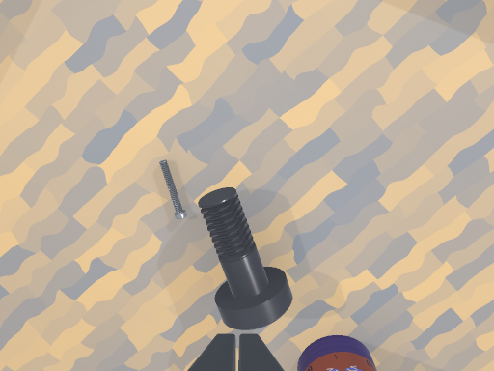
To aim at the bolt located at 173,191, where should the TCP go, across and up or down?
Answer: I'd say 3.5 cm left and 0.7 cm up.
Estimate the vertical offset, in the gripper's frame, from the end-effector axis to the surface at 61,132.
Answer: Should be 3.7 cm up.
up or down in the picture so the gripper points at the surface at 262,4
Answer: Go up to aim at the surface at 262,4.
